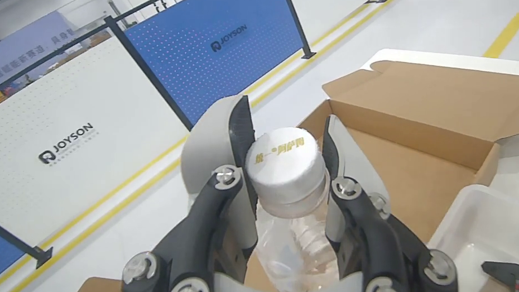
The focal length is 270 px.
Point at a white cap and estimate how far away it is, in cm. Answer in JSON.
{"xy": [284, 162], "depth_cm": 11.4}
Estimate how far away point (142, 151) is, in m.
2.24
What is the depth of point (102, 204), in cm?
216.5
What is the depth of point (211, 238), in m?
0.08
